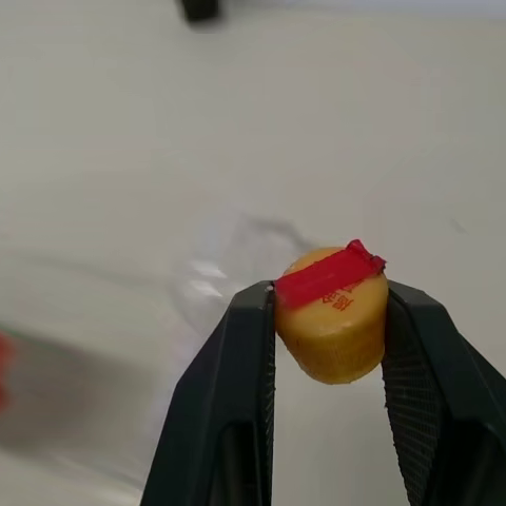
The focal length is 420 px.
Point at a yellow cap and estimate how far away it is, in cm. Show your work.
Location: (333, 334)
Endpoints: (285, 345), (384, 324)
Size in pixels = sqrt((384 - 285)^2 + (345 - 324)^2) = 101 px
Physical size ≈ 2.1 cm
Distance from the camera = focal length * physical size / size in pixels = 420 * 2.1 / 101 = 8.7 cm
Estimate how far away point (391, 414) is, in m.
0.083
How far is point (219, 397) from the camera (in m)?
0.062
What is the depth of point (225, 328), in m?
0.073
